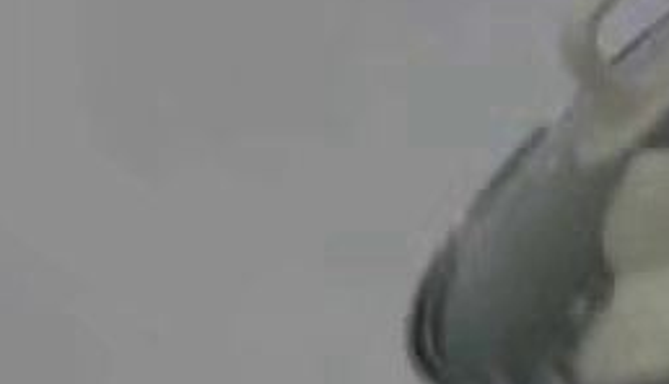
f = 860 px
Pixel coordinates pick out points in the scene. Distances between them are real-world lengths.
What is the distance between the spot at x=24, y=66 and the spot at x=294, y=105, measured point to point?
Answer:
About 18.7 cm.
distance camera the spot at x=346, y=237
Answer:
About 60.8 cm.
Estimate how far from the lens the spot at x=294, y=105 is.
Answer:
About 60.6 cm.
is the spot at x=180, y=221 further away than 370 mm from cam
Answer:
Yep.
